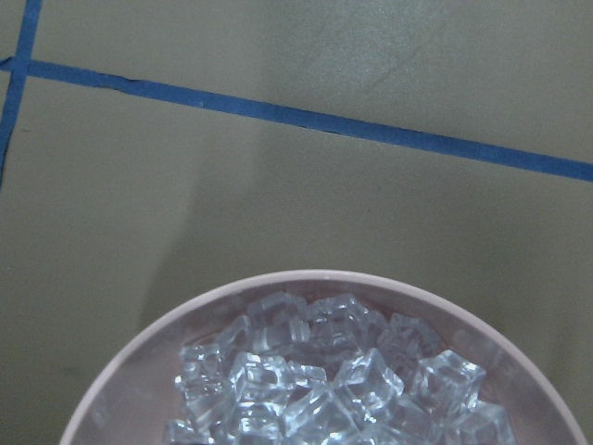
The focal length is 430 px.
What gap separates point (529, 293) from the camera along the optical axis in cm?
24.4

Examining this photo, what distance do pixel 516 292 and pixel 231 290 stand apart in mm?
175

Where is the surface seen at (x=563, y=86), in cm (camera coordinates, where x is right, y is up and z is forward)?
(15.3, 7.7, 24.5)

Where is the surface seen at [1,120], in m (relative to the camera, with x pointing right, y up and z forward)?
(-0.179, 0.061, 0.258)

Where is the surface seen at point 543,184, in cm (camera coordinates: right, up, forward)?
(14.1, 2.1, 24.5)

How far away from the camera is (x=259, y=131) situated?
25.2 centimetres

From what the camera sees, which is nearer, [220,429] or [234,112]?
[220,429]

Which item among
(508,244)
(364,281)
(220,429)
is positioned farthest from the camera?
(508,244)

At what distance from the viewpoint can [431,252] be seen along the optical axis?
247 mm

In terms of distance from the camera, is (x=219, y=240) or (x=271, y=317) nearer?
(x=271, y=317)

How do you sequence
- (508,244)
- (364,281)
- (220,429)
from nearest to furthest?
1. (364,281)
2. (220,429)
3. (508,244)

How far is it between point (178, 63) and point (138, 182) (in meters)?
0.074

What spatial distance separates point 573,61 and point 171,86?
23.3 centimetres

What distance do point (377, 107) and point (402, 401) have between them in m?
0.158

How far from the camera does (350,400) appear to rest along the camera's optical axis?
0.190 m

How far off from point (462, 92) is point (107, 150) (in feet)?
0.694

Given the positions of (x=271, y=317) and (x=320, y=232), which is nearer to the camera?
(x=271, y=317)

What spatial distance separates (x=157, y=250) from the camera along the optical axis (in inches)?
9.96

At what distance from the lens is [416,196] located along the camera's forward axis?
0.247 meters

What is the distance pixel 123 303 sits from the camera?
253mm

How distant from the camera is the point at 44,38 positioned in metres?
0.258

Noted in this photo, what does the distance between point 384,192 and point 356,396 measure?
0.371 feet

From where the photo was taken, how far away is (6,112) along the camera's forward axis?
258 millimetres
